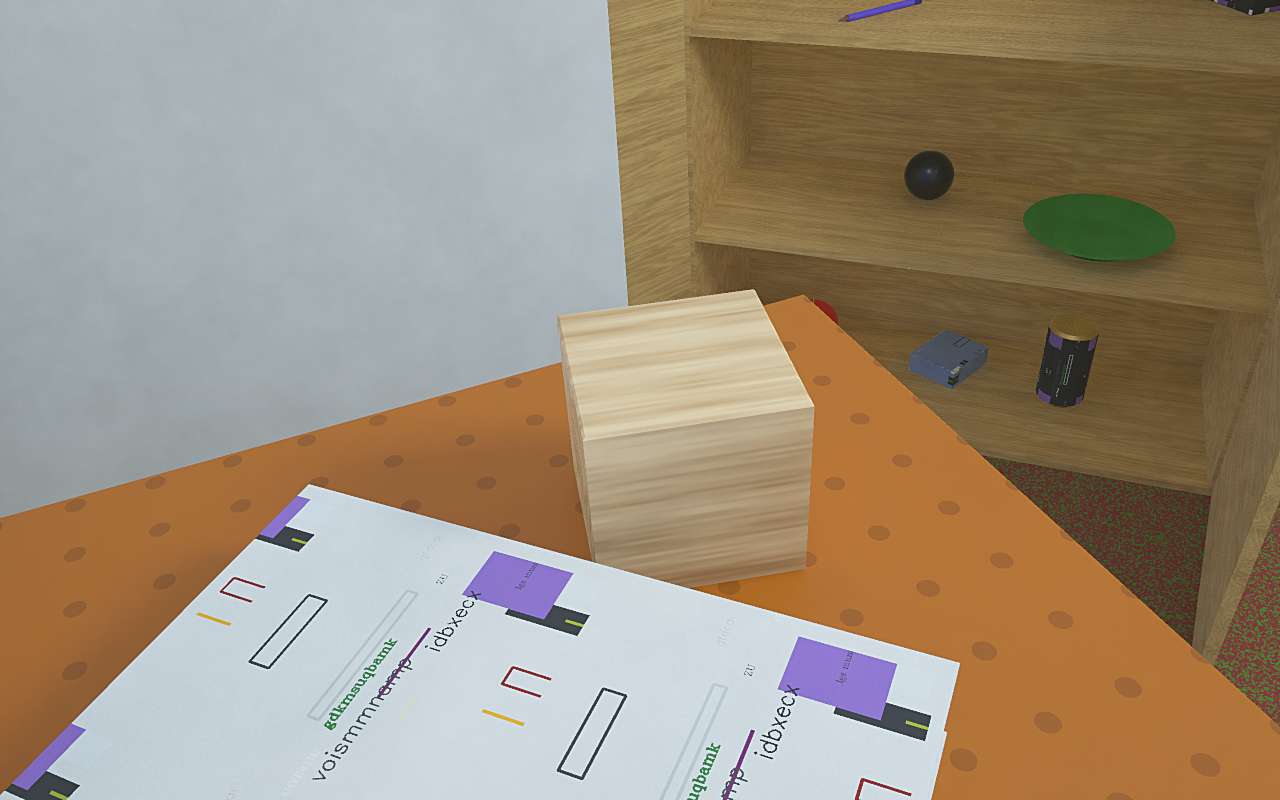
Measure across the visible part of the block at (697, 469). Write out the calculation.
Real size ≈ 8.4 cm
Edge pixels: (675, 300), (713, 583)
Apparent size = √((713 − 675)² + (583 − 300)²) = 286 px
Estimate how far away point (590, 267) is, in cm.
67.6
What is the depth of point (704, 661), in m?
0.257
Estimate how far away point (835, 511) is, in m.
0.336
